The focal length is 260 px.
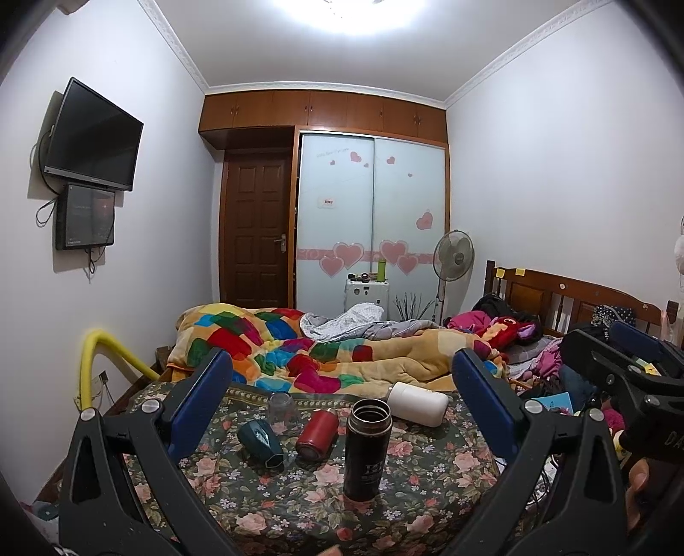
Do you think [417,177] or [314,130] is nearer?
[314,130]

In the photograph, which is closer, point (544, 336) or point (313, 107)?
point (544, 336)

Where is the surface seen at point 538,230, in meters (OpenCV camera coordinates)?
(1.199, -0.275, 1.268)

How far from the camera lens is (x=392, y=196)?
238.6 centimetres

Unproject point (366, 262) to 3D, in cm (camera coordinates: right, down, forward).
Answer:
(22.4, -12.0, 244.9)

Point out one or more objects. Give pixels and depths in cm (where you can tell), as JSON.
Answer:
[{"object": "yellow rail", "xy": [87, 363]}, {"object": "black flask", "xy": [367, 449], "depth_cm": 29.2}, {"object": "floral-cloth table", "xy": [411, 505]}, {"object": "colourful patchwork blanket", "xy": [299, 342], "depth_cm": 109.4}, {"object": "white cup", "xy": [419, 403], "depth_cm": 50.8}, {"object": "clear glass", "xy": [281, 406]}]

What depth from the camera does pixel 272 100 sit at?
2.073m

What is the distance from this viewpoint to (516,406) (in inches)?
2.86

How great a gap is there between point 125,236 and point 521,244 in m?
2.523

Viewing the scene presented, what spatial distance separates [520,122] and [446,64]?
0.822 m

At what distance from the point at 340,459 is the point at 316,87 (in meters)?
2.743

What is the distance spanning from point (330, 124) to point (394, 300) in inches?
70.66

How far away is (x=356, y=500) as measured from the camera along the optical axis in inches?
12.70

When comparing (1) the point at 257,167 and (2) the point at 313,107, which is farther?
(1) the point at 257,167

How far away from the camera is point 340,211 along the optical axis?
7.760ft

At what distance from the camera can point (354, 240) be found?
2.414 meters

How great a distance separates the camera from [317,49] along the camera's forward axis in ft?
4.895

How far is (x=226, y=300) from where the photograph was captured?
2943mm
